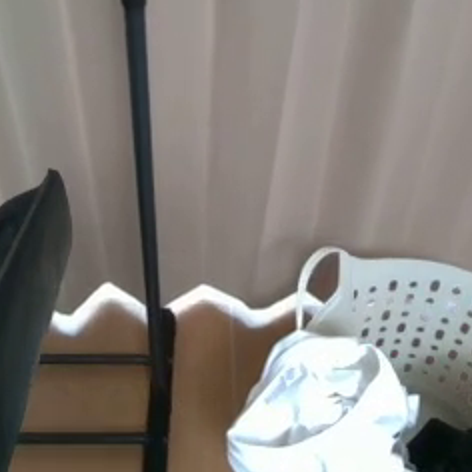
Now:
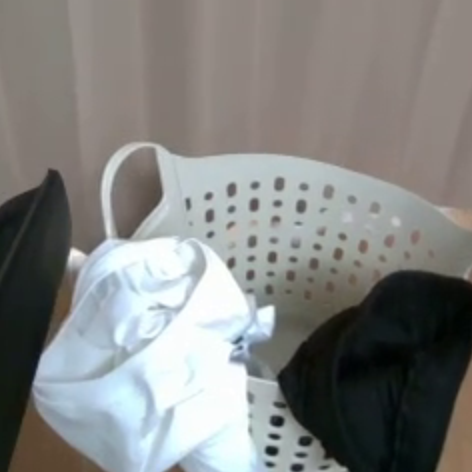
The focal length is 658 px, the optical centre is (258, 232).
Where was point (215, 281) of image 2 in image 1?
[384, 381]
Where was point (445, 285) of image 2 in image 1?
out of view
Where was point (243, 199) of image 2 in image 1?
[400, 294]
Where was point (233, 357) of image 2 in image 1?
[393, 449]
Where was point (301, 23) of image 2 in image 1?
[471, 144]
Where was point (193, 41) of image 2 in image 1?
[375, 153]
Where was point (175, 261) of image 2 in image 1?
[351, 358]
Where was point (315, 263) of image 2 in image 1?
[453, 354]
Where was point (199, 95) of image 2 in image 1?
[371, 194]
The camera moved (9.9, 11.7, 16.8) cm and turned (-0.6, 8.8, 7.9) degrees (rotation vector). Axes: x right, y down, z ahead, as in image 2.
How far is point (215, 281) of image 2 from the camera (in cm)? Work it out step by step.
Same point in image 1: (384, 381)
Lens distortion: small
Corrected for the turn = (384, 381) rotated by (0.6, -8.8, -7.9) degrees = (300, 360)
Shift in x = 300 - 215 = 85 px
Pixels from centre = 300 - 258 = 42 px
Depth = (focal length * move right - pixels from centre * move ahead) / shift = (658 * 9.9 - 42 * 16.8) / 85 = (6514.2 - 705.6) / 85 = 5808.6 / 85 = 68.3 cm
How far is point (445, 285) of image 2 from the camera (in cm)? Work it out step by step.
Same point in image 1: out of view, so can't triangulate
Estimated depth ~ 68.5 cm
